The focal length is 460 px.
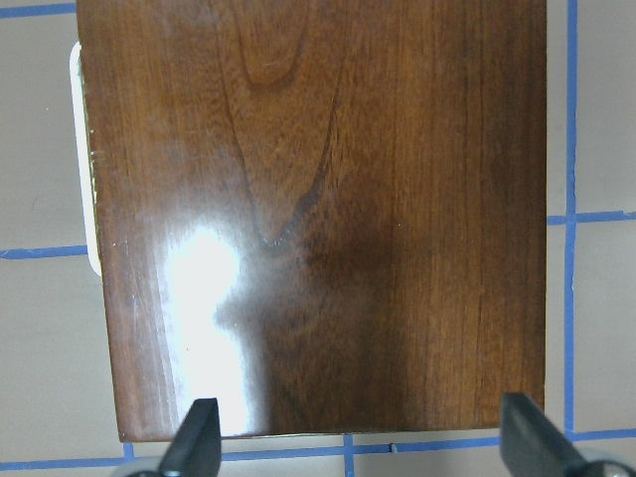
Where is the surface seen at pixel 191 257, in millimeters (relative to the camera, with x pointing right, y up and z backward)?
(-76, -10, -270)

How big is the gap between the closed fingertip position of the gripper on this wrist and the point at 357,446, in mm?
384

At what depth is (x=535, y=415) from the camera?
0.128 meters

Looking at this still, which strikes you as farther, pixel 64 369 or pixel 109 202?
pixel 64 369

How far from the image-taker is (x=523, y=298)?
0.890 ft

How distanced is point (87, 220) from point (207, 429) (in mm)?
409

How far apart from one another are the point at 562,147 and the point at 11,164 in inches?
22.37

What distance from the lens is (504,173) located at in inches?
10.38

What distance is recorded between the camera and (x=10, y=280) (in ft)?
1.605

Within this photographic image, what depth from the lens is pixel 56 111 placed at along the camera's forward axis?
0.470 m

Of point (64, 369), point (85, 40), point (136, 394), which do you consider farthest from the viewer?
point (64, 369)

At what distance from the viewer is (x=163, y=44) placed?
25.7 centimetres

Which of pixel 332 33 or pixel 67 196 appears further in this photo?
pixel 67 196

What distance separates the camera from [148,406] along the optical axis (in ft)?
0.917

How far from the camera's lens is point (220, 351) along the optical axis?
27.7 cm

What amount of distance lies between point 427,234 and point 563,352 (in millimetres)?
326

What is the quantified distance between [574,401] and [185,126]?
490 mm

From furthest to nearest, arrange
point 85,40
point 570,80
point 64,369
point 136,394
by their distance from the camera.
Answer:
point 64,369 → point 570,80 → point 136,394 → point 85,40

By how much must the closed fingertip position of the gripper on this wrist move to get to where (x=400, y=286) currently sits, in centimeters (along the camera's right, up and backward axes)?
(3.5, 3.0, -11.2)

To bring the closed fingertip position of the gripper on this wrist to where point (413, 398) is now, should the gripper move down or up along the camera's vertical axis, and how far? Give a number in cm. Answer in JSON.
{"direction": "down", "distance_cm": 3.9}

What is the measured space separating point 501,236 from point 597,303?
0.300m

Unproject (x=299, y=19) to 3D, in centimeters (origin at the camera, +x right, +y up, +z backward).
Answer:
(-1.2, 12.3, -25.6)

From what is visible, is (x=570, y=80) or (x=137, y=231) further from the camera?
(x=570, y=80)

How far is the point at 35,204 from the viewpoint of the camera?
0.481m

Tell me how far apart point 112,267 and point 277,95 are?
138mm

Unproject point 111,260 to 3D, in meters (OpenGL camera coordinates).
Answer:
(-0.122, -0.012, -0.269)

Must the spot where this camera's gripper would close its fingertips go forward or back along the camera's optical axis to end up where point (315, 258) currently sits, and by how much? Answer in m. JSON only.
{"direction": "forward", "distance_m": 0.110}
